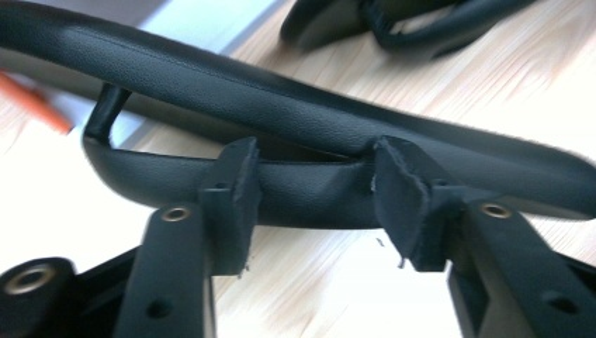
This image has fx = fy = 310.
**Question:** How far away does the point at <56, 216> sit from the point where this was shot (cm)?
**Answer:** 19.8 cm.

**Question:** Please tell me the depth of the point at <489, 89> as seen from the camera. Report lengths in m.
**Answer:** 0.226 m.

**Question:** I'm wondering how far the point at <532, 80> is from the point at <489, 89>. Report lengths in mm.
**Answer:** 35 mm.

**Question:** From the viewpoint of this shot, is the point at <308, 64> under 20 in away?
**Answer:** Yes.

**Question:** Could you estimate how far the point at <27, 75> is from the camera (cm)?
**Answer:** 17.5 cm.

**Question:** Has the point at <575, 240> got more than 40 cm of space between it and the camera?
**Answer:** No.

